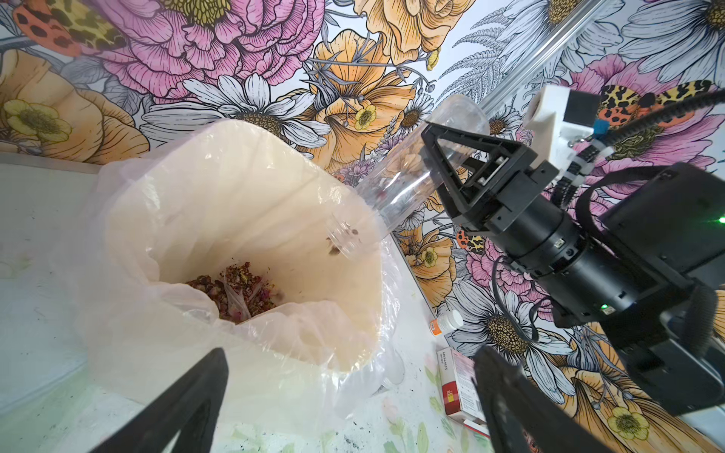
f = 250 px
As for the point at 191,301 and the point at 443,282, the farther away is the point at 443,282.
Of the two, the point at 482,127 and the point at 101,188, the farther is the point at 482,127.
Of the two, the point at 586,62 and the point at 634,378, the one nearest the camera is the point at 634,378.
